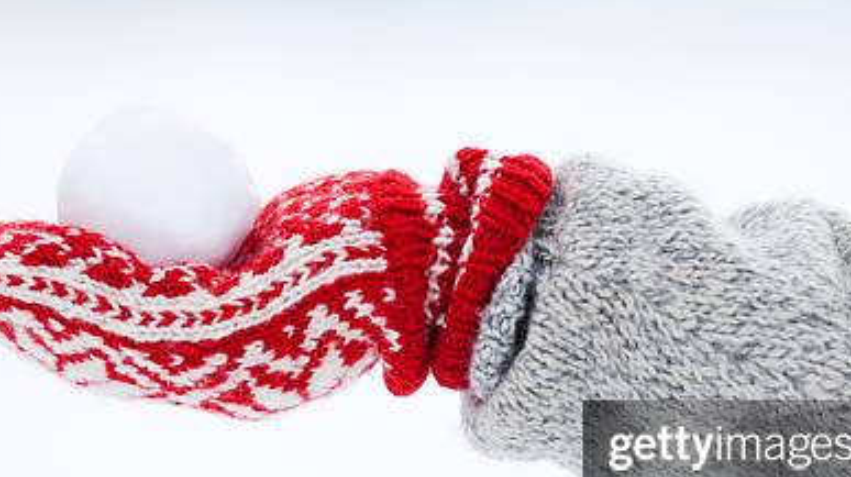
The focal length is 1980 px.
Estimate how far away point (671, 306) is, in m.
0.75
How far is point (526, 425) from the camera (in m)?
0.78
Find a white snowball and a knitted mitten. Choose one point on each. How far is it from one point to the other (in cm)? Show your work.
White snowball: at (159, 187), depth ≈ 78.0 cm
Knitted mitten: at (271, 291), depth ≈ 76.9 cm
Offset across the image ≈ 6.1 cm
Depth offset = 78.0 - 76.9 = 1.1 cm
Distance = √(offset across the image² + depth offset²) = √(6.1² + 1.1²) = 6.2 cm
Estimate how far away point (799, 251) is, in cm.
76.0
